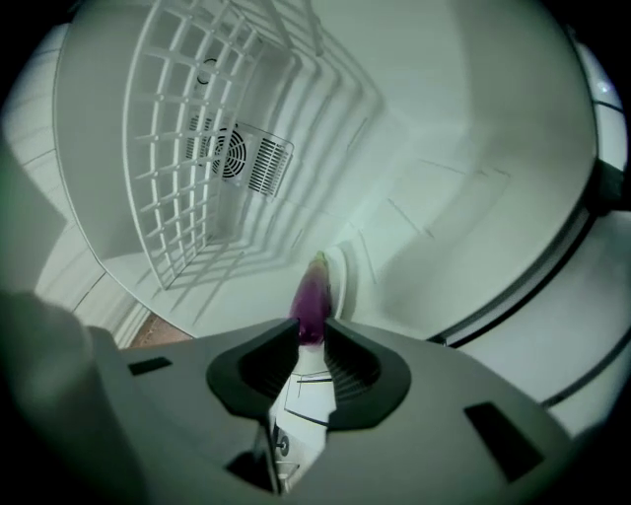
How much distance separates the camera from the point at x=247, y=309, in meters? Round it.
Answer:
Maybe 0.23 meters.
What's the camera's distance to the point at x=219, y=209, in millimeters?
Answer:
Somewhere near 267 millimeters.
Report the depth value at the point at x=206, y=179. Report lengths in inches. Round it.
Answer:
7 inches or so.
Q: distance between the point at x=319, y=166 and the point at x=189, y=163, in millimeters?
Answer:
About 177 millimeters.
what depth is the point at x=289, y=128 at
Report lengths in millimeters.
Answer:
Roughly 181 millimeters.
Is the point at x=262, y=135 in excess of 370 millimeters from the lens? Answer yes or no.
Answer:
no
